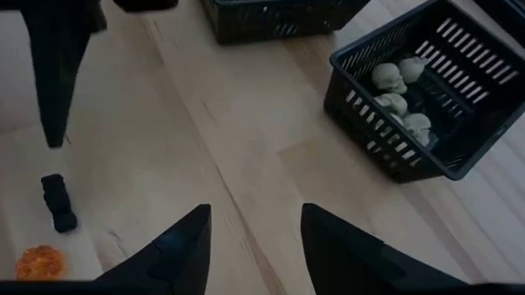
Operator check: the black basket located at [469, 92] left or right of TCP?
Right!
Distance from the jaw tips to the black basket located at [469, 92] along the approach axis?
That'd be 7.4 in.
